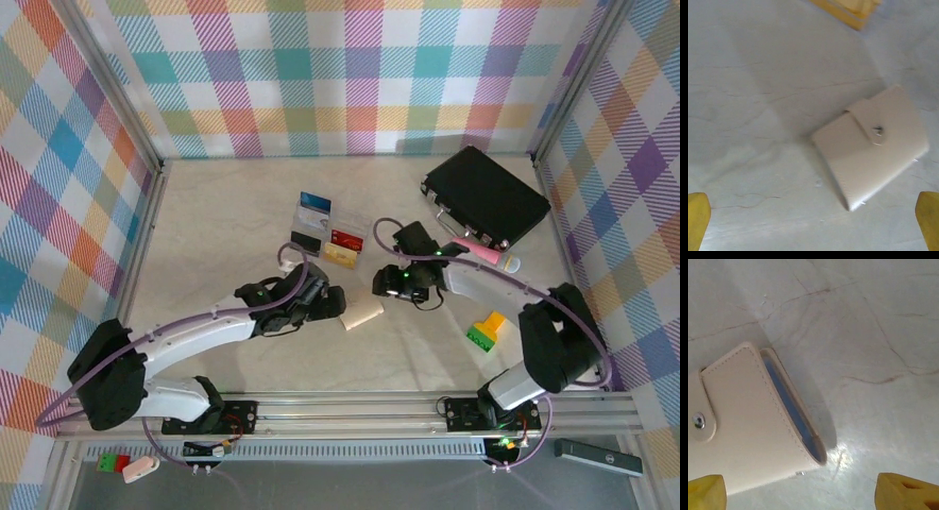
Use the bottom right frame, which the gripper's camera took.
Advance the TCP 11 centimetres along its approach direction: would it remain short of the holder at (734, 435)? No
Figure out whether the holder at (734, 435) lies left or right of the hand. Left
